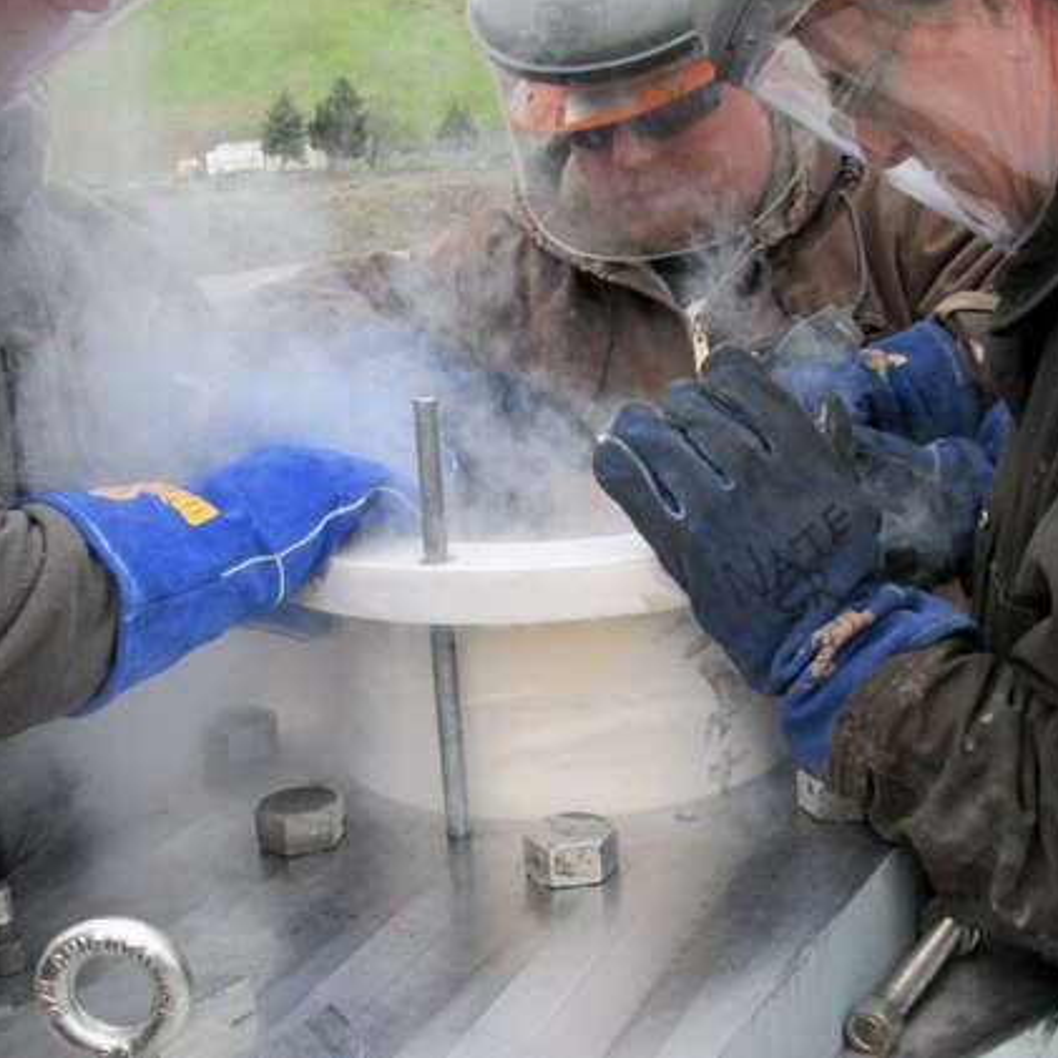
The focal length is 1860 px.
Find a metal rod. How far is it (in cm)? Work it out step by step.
Position in the image: (443, 634)
Opposite edges: (423, 398), (458, 835)
Span in pixels = sqrt((458 - 423)^2 + (835 - 398)^2) = 438 px
True span ≈ 34.4 cm
Distance from the camera = focal length * true span / span in pixels = 1860 * 34.4 / 438 = 146.1 cm
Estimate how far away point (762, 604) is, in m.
1.336
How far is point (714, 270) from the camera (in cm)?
224.4
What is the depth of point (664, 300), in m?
2.215
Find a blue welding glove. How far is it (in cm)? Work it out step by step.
Position in the image: (765, 539)
Opposite edges: (669, 388), (860, 679)
Span in pixels = sqrt((860 - 669)^2 + (679 - 388)^2) = 348 px
True span ≈ 25.2 cm
Distance from the camera = focal length * true span / span in pixels = 1860 * 25.2 / 348 = 134.7 cm
